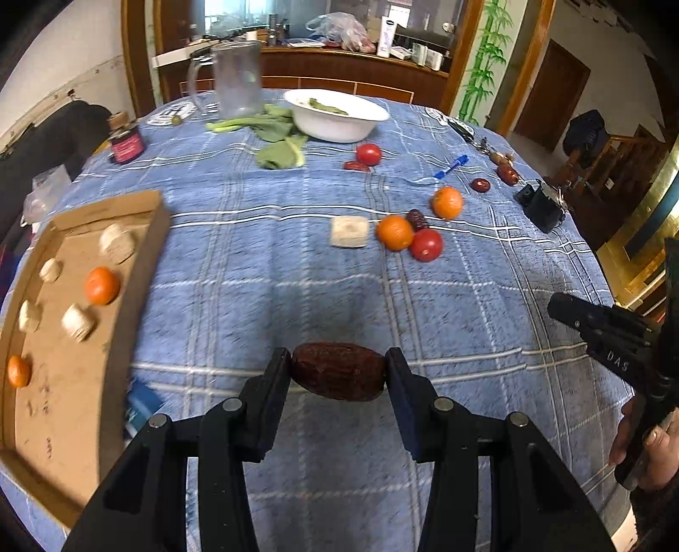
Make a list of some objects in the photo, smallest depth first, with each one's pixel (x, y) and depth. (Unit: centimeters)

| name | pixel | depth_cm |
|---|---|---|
| blue packet | [143, 402] | 13.1 |
| orange fruit | [394, 232] | 21.3 |
| red cherry tomato | [427, 244] | 21.4 |
| orange fruit | [447, 202] | 24.7 |
| red cherry tomato | [349, 165] | 28.3 |
| red cherry tomato | [370, 154] | 29.1 |
| green leafy vegetable | [287, 153] | 29.7 |
| green leafy vegetable | [268, 128] | 32.0 |
| white bowl | [364, 114] | 33.9 |
| green leafy vegetable | [271, 109] | 35.2 |

